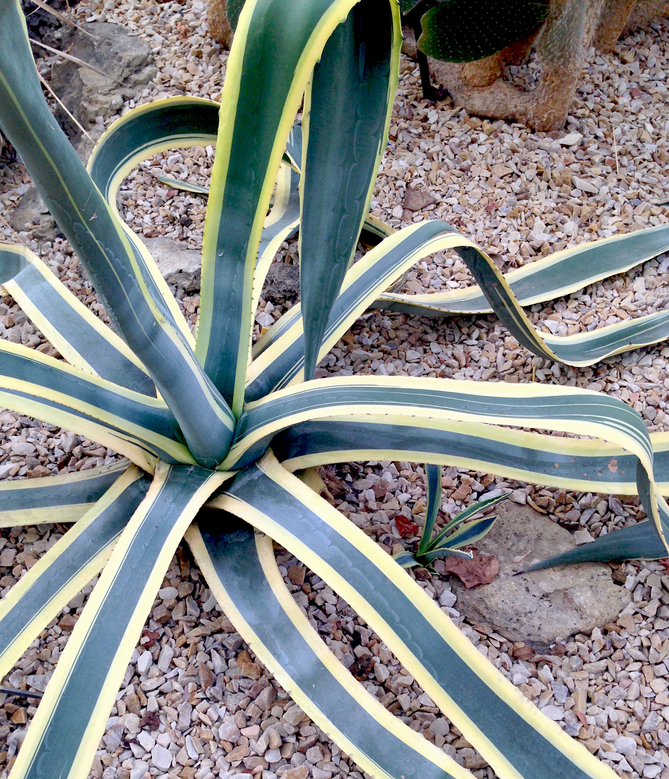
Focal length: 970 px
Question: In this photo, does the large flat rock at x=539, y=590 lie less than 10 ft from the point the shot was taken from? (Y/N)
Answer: Y

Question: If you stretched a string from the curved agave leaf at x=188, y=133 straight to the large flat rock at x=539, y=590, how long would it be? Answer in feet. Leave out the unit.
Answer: 2.8

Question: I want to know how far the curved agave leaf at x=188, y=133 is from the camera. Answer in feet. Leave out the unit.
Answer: 4.9

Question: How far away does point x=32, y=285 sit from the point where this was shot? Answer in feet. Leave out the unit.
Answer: 4.6

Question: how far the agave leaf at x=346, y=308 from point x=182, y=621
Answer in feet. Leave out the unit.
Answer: 1.6

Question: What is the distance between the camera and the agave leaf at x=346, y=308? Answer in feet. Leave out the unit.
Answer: 4.4

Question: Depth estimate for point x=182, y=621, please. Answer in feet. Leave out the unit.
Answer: 4.3

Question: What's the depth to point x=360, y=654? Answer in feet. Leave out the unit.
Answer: 4.2

